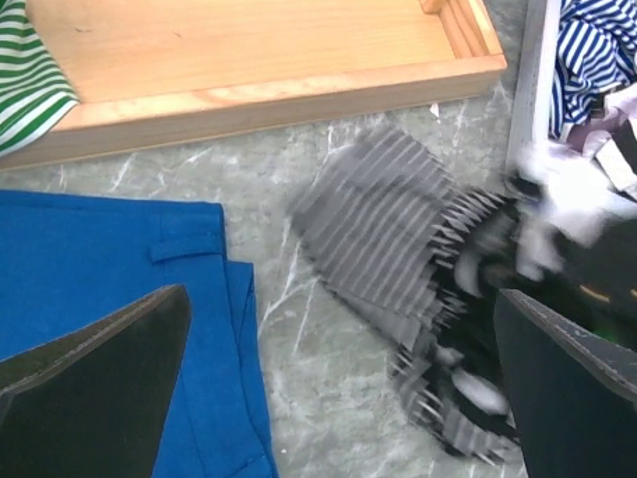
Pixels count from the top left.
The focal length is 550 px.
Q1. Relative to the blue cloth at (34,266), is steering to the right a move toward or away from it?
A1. away from

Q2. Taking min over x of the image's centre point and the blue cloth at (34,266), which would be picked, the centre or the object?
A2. the object

